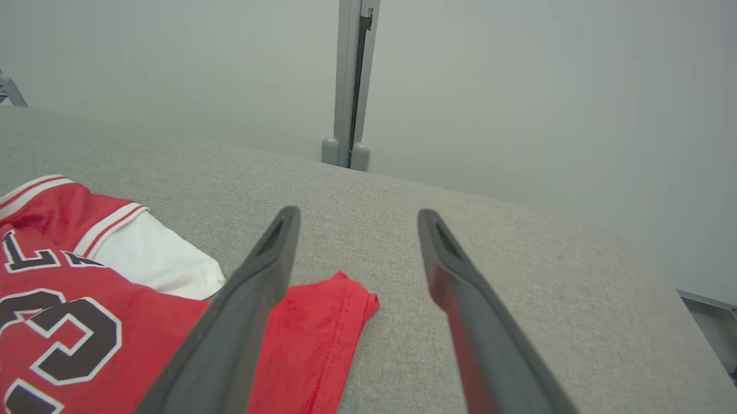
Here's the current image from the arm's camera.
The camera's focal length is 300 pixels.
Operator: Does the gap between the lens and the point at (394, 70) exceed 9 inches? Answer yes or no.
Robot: yes
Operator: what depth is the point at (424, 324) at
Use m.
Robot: 0.237 meters
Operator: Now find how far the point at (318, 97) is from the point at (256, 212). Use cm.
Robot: 38.3 centimeters
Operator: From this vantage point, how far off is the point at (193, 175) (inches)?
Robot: 13.1 inches
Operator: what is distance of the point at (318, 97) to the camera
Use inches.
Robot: 23.8 inches
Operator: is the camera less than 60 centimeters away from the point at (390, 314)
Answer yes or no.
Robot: yes
